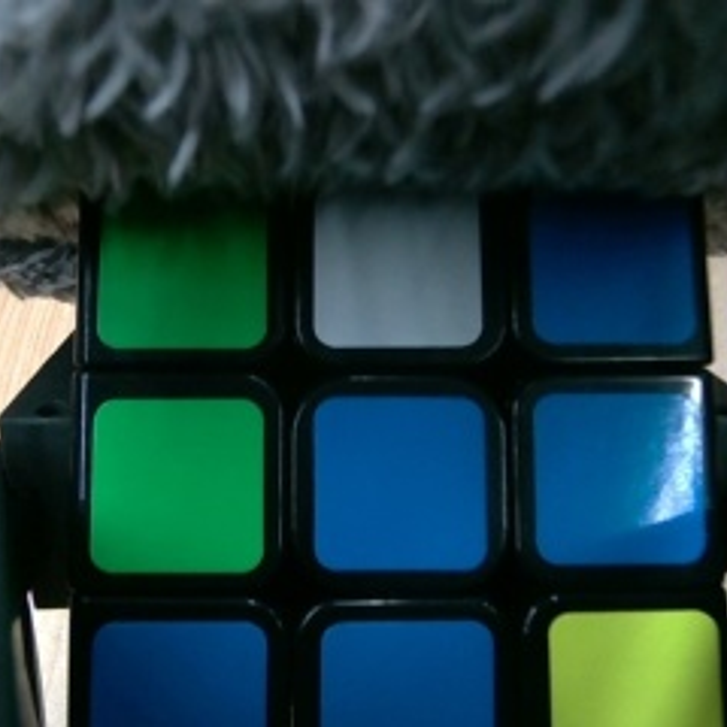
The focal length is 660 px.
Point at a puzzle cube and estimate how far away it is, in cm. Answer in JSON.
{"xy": [398, 486], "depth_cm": 6.7}
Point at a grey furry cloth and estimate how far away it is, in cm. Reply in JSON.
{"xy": [346, 92], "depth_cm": 5.6}
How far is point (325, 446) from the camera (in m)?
0.068
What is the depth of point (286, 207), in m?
0.069
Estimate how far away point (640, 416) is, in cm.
6.7
